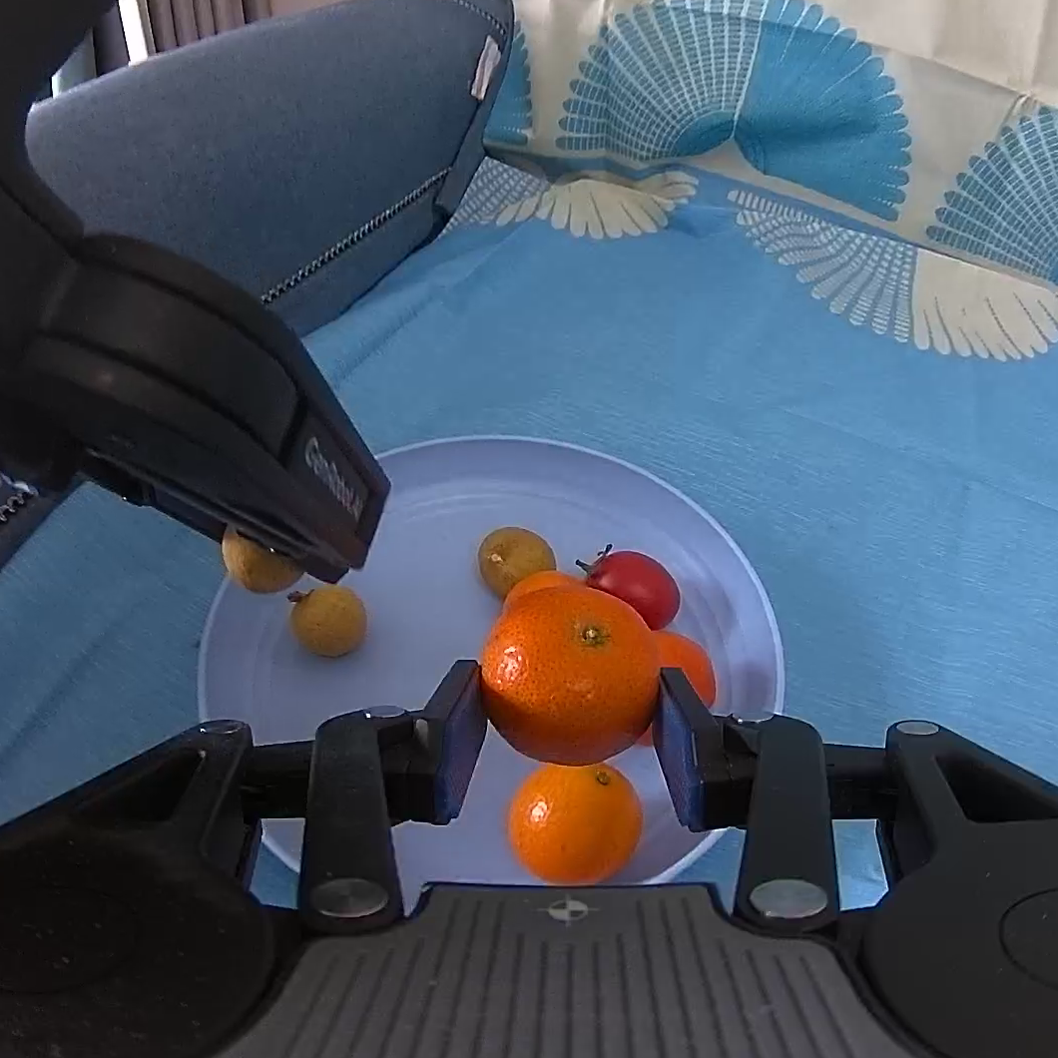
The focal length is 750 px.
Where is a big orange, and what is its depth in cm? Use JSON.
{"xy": [570, 659], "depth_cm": 12.9}
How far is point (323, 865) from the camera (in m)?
0.062
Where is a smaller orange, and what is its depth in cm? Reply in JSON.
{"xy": [576, 821], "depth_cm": 19.3}
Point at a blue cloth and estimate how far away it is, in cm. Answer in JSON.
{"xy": [1014, 555], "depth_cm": 30.6}
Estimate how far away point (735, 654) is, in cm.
25.3
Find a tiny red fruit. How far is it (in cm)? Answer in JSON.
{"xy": [626, 574], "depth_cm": 26.5}
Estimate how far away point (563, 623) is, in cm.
13.3
